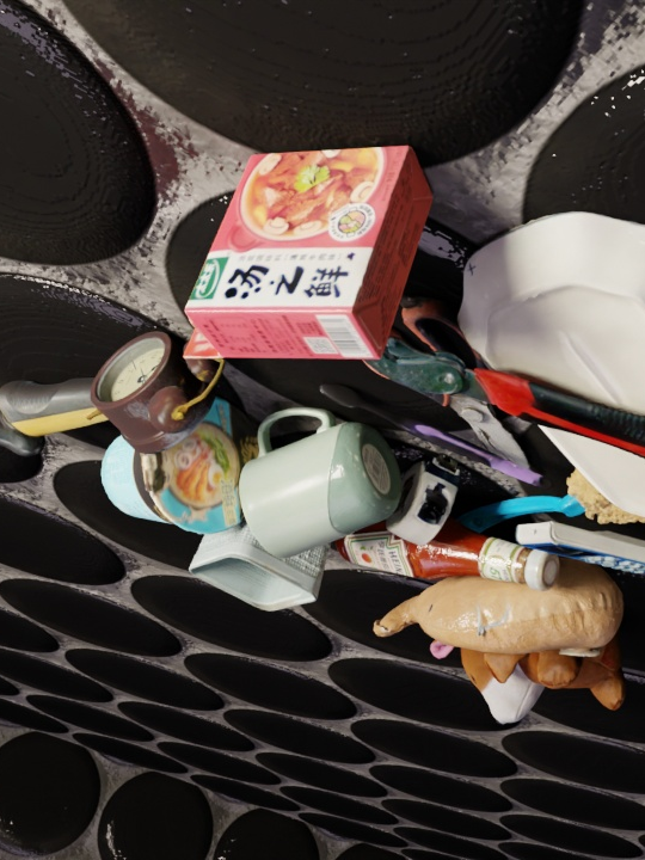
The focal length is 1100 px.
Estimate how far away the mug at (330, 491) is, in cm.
86.3
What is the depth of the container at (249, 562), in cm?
95.1
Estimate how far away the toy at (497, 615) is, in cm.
95.6
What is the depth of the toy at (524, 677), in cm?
109.8
